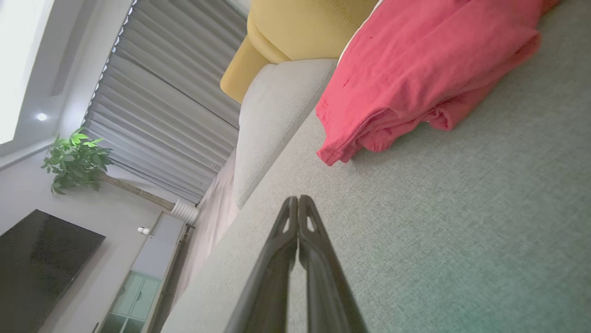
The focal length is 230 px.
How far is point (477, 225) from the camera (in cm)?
12.7
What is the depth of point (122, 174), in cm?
346.3
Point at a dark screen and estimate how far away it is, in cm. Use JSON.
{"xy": [42, 264], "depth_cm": 195.9}
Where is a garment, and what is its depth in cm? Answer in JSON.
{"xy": [425, 70], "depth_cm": 13.9}
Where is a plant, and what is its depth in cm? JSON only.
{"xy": [76, 160], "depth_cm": 283.2}
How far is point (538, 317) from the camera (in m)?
0.094
